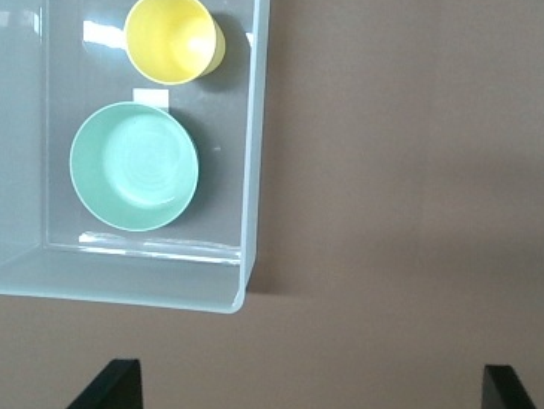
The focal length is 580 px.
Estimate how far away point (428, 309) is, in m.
0.589
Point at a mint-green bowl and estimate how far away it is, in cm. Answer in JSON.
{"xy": [134, 167], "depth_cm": 57.5}
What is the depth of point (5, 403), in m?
0.614
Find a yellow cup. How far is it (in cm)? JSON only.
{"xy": [175, 38], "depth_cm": 55.2}
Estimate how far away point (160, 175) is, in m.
0.575
